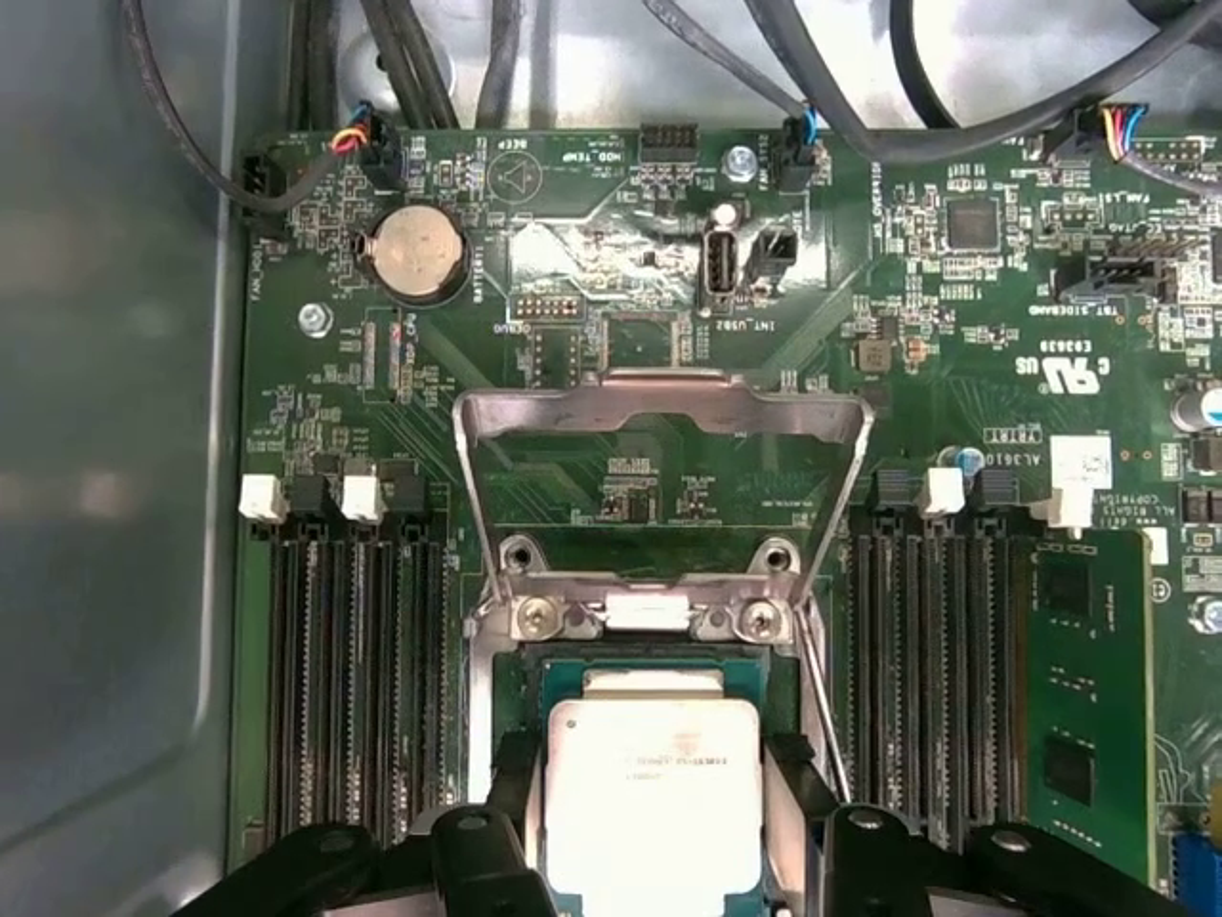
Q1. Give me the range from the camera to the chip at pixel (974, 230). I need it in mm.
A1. Roughly 166mm from the viewpoint.

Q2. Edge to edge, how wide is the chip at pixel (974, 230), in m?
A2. It's about 0.011m across.

